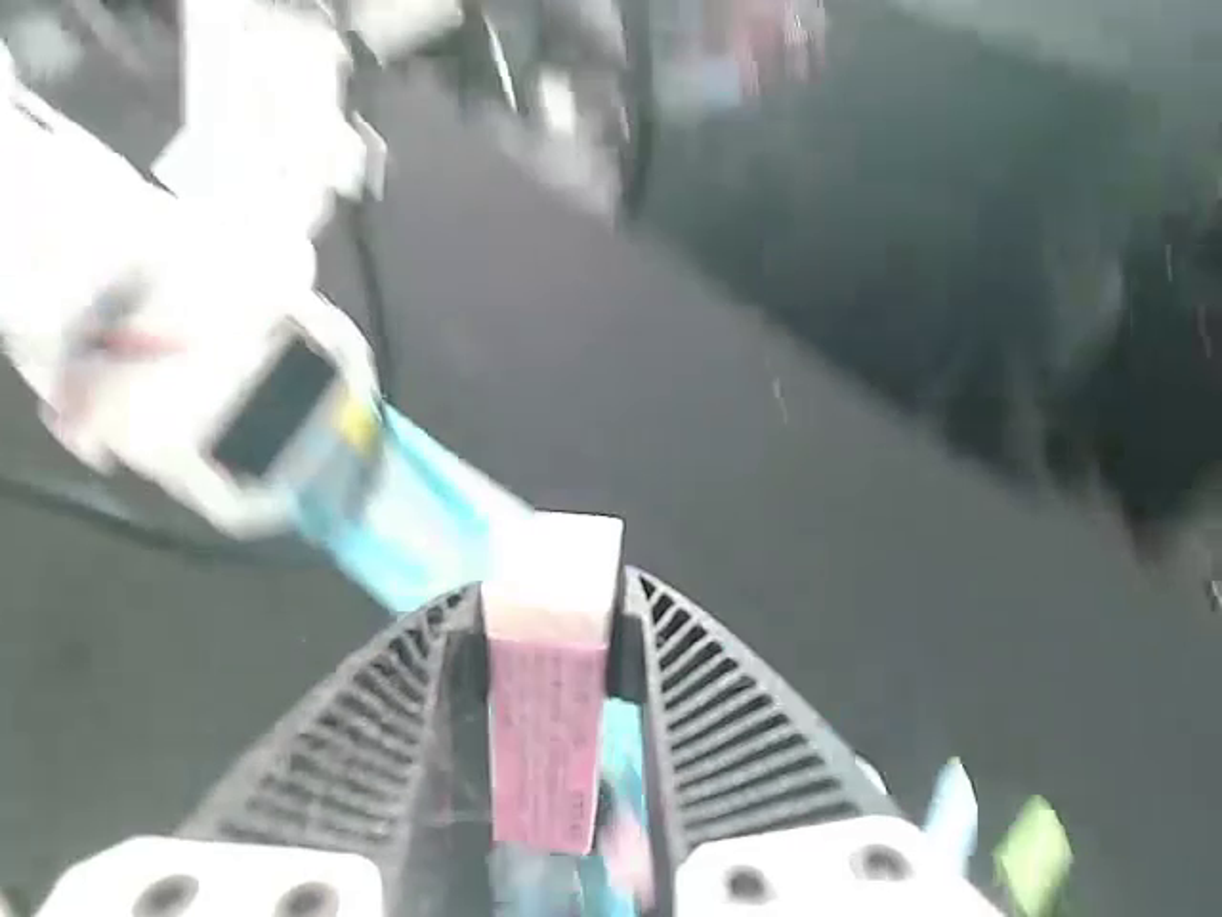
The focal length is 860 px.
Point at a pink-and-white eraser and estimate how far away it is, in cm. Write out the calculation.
Pixel: (541, 616)
Opposite edges: (492, 675), (604, 687)
Span in the image = sqrt((604 - 492)^2 + (687 - 675)^2) = 113 px
Real span ≈ 1.7 cm
Distance from the camera = focal length * real span / span in the image = 860 * 1.7 / 113 = 12.9 cm
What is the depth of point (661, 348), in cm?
51.8
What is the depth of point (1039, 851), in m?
0.335
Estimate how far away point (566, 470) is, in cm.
43.9
